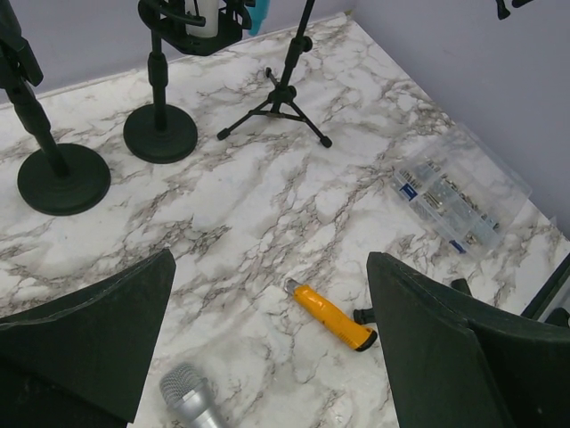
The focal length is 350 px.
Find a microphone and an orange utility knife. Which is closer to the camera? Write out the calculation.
Microphone: at (187, 394), depth ≈ 36.1 cm
Orange utility knife: at (357, 336), depth ≈ 46.1 cm
Depths: 36.1 < 46.1
Answer: microphone
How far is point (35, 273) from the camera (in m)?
0.418
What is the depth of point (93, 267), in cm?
43.8
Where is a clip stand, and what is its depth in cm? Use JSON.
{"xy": [283, 94], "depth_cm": 56.5}
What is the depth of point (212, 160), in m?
0.554
